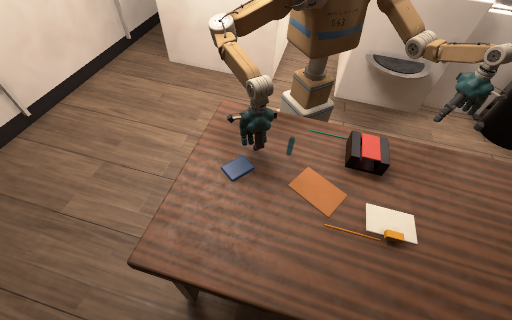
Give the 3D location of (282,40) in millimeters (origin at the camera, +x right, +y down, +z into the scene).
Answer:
(303, -1367, 2852)

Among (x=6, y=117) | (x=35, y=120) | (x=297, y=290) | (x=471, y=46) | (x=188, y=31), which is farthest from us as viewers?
(x=188, y=31)

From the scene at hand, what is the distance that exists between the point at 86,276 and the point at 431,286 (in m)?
1.73

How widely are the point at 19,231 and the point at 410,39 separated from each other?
251.8 centimetres

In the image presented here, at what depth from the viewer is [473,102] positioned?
110.0cm

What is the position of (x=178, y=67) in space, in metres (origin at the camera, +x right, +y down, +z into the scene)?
(-0.903, -1.077, 2.904)

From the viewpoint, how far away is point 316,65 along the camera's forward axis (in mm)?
1383

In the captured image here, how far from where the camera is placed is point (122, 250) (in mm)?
1578

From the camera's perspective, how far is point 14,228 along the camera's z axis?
1629 mm

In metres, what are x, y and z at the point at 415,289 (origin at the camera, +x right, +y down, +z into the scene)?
(0.509, 0.413, 0.796)

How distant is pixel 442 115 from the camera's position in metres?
1.07

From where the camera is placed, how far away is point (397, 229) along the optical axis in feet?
2.99

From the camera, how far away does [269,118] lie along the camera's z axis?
3.049ft

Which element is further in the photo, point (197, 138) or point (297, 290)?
point (197, 138)

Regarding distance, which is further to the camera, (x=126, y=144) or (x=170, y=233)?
(x=126, y=144)

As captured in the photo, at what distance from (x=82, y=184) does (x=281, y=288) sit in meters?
1.76

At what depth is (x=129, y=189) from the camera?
1.86 metres

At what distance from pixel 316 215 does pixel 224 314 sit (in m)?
0.89

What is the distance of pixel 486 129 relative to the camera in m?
2.40

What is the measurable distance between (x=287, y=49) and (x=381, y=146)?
2.64m

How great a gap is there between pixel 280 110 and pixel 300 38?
22.21 inches

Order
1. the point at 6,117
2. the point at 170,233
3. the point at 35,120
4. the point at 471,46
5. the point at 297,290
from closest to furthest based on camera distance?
the point at 297,290 < the point at 170,233 < the point at 471,46 < the point at 6,117 < the point at 35,120

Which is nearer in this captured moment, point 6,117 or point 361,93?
point 6,117
